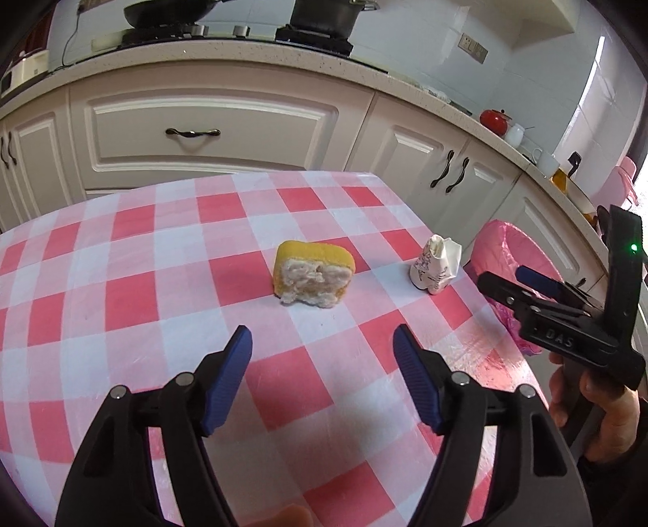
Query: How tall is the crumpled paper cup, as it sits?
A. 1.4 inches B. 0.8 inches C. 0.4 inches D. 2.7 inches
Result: D. 2.7 inches
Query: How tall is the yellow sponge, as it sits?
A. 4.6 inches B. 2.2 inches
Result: B. 2.2 inches
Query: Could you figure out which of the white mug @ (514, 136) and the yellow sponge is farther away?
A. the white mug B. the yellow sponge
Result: A. the white mug
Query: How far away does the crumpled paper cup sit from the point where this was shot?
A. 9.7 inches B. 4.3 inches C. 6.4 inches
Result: A. 9.7 inches
